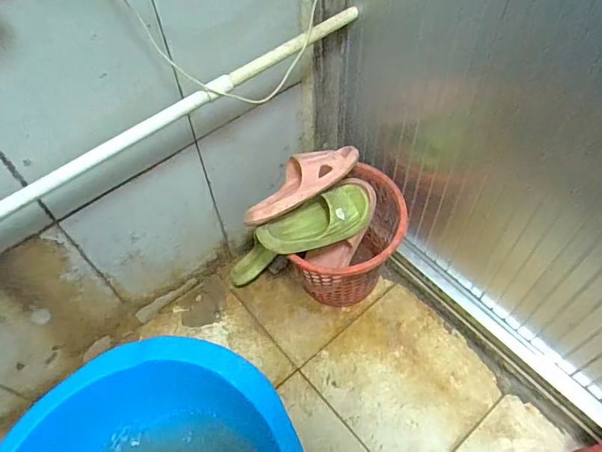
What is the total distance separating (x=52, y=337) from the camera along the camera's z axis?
32.82 inches

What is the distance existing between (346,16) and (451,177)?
12.45 inches

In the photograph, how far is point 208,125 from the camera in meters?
0.760

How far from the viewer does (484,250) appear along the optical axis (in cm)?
82.6

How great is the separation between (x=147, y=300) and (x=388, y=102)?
2.018 feet

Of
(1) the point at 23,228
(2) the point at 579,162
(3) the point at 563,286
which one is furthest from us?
(3) the point at 563,286

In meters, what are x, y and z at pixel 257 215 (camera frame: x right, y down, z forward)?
(-0.075, -0.017, 0.779)

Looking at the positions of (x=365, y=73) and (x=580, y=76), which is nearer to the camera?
(x=580, y=76)

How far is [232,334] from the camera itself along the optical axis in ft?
3.186

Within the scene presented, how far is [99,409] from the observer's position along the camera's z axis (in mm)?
519

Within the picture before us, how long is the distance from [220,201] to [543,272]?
1.972 feet

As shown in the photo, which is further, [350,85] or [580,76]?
[350,85]

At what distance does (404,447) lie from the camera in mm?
828

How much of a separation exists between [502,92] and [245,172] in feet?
1.637

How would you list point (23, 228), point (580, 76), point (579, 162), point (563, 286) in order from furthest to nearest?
point (563, 286), point (23, 228), point (579, 162), point (580, 76)

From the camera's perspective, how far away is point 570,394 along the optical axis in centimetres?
81.4

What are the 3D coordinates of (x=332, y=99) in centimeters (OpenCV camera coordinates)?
(6.2, -24.6, 88.8)

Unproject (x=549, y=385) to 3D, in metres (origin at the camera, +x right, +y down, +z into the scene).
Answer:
(0.451, 0.288, 0.825)

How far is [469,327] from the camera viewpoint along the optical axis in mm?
913

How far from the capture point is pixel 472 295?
90.0 centimetres

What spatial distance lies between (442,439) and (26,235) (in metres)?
0.774

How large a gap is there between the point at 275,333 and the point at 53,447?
524 mm
